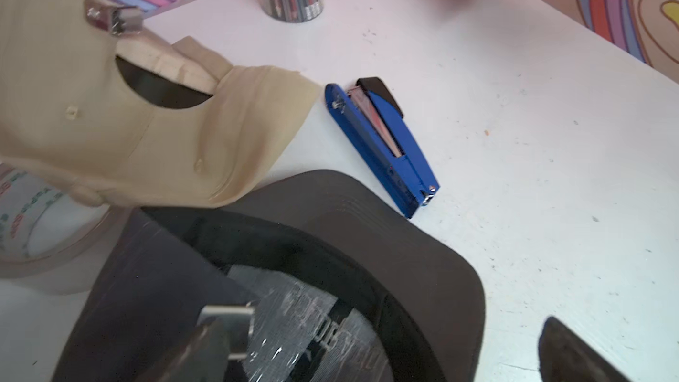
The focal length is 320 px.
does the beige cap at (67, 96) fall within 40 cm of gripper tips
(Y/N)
Y
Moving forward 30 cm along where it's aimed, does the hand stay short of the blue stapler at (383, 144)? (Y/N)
N
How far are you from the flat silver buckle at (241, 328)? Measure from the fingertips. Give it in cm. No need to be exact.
The fingertips are 7 cm from the flat silver buckle at (241, 328).
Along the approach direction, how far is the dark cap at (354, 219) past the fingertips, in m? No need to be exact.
Approximately 0.15 m.
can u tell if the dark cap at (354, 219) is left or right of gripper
I'd say left.
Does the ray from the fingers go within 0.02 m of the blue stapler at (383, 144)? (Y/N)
N
